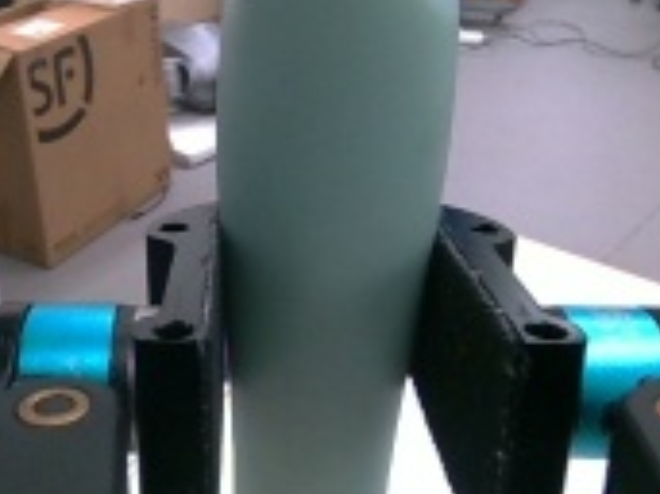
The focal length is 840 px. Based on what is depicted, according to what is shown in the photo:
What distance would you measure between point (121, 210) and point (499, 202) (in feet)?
3.303

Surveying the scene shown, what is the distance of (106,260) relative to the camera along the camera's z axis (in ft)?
6.557

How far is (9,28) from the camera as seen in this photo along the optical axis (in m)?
1.760

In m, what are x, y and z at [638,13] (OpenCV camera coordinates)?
(1.369, -1.049, 3.903)

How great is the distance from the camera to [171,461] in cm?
7.9

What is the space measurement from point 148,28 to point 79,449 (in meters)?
2.079

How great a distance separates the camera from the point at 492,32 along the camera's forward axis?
11.916 feet

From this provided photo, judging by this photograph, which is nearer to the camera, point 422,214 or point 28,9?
point 422,214

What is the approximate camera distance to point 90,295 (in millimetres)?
1866

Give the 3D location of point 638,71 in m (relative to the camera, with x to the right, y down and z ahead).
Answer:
(1.137, -0.656, 3.249)

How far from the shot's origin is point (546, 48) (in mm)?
3440

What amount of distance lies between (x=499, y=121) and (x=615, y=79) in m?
0.650

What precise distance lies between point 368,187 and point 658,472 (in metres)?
0.039

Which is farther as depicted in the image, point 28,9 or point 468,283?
point 28,9

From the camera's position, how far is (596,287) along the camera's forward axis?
80.5 centimetres

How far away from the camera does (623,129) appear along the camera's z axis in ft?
9.054

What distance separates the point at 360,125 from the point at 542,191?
7.752ft

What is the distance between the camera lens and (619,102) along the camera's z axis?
2.958 meters

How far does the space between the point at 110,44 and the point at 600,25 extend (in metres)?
2.525

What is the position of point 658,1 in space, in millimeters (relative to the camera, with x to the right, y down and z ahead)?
(1510, -1142, 4056)
